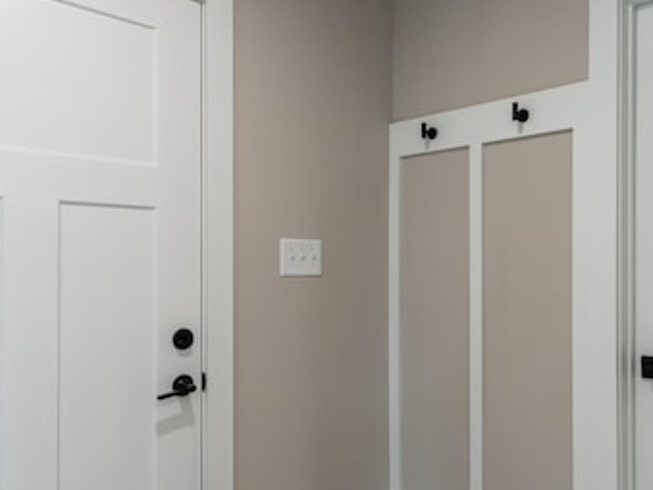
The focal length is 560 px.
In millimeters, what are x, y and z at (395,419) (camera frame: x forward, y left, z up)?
(2376, -307, -762)

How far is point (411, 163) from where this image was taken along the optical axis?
2.39 metres

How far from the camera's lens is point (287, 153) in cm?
211

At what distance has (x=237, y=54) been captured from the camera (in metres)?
1.99

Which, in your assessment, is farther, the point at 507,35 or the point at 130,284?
the point at 507,35

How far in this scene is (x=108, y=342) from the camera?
1.67m

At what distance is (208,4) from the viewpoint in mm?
1918

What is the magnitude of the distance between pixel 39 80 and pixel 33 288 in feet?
1.79

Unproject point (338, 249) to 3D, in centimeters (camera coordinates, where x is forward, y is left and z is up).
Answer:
(225, -5, -3)

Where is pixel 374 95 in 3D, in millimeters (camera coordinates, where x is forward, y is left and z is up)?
(2420, -213, 613)

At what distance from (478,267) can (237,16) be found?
3.96 ft

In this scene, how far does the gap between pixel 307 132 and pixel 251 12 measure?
428 mm

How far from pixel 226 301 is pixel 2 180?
689 millimetres

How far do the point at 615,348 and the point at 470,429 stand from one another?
673mm

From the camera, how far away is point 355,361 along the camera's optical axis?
227 cm

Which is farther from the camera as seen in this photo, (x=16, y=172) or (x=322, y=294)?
(x=322, y=294)

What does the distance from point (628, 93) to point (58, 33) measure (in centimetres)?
166

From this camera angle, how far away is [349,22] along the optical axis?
2.34 m

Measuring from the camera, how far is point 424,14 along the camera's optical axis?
2379 mm

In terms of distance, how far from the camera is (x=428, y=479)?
2235mm

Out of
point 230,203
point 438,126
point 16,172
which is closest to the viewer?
point 16,172

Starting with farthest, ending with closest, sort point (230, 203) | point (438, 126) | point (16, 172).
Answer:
point (438, 126), point (230, 203), point (16, 172)

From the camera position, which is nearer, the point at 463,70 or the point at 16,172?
the point at 16,172
